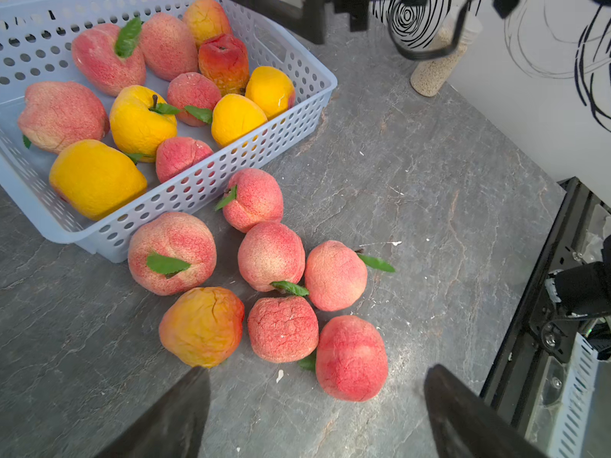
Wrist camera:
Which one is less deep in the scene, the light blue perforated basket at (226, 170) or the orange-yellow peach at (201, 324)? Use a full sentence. Of the light blue perforated basket at (226, 170) and the orange-yellow peach at (201, 324), nearest the camera position is the orange-yellow peach.
